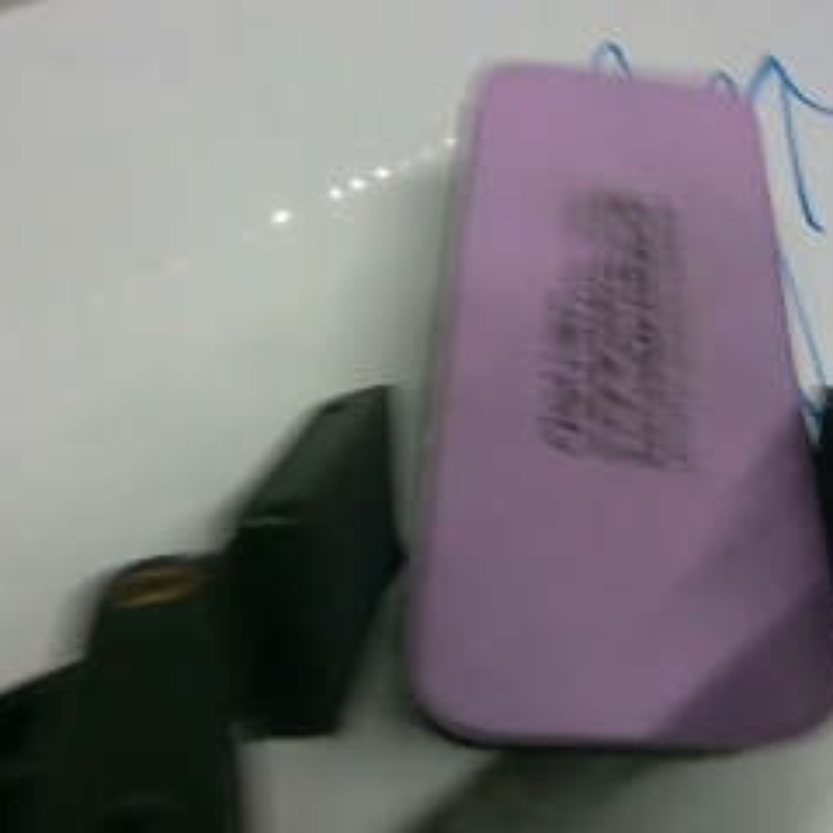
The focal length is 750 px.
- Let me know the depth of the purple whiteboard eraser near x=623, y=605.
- The purple whiteboard eraser near x=623, y=605 sits about 8.1 centimeters away.
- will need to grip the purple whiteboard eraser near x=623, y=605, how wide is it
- I'd put it at 4.5 centimeters.
